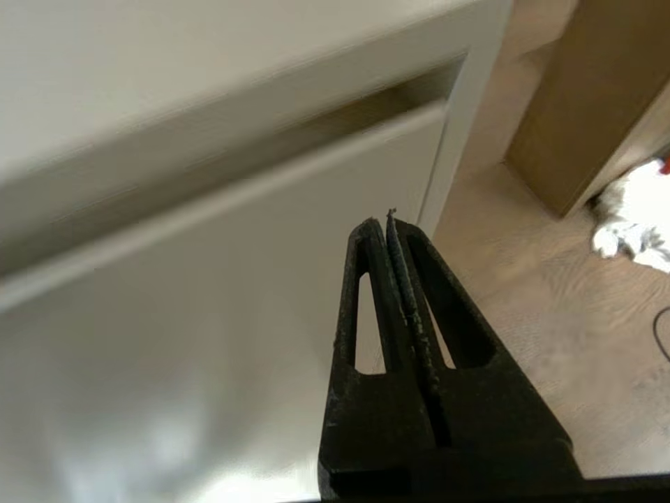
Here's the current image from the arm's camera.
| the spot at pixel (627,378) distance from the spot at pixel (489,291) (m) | 0.31 |
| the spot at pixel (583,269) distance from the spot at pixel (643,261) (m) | 0.15 |
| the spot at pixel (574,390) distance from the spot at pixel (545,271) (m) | 0.26 |
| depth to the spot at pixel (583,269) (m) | 1.03 |
